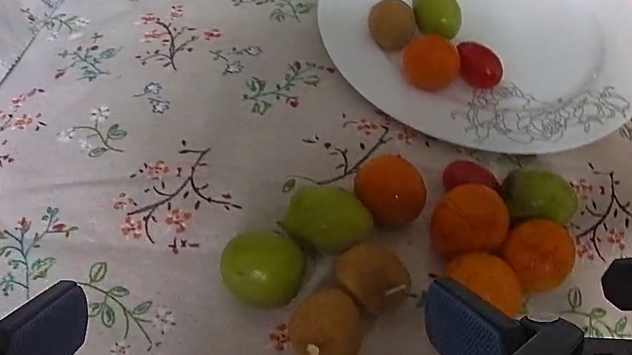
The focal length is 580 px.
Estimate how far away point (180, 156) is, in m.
0.278
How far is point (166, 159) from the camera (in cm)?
27.8
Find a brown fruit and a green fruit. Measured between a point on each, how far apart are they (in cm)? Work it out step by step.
Brown fruit: at (324, 327), depth ~ 19.6 cm
Green fruit: at (259, 264), depth ~ 21.5 cm
Offset across the image ~ 3.0 cm
Depth offset = 21.5 - 19.6 = 1.9 cm
Total distance = sqrt(offset across the image**2 + depth offset**2) = sqrt(3.0**2 + 1.9**2) = 3.6 cm
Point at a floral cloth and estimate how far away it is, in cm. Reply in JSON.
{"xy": [126, 94], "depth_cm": 31.2}
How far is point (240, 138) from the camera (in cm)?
28.6
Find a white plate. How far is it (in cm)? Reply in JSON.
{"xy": [567, 35], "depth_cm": 31.5}
